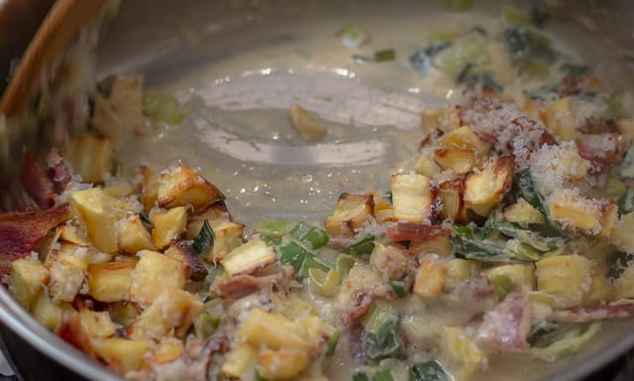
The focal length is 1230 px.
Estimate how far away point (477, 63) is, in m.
0.523
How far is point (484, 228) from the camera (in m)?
0.427
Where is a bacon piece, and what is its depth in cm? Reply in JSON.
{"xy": [245, 285], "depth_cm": 39.9}
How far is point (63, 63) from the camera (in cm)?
46.9
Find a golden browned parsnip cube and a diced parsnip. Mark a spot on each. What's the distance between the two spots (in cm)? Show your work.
Golden browned parsnip cube: at (166, 316), depth ≈ 39.2 cm
Diced parsnip: at (273, 331), depth ≈ 37.8 cm
Gap in the image plane ≈ 3.5 cm
Depth gap = 39.2 - 37.8 = 1.4 cm
Straight-line distance = sqrt(gap in the image plane^2 + depth gap^2) = sqrt(3.5^2 + 1.4^2) = 3.8 cm
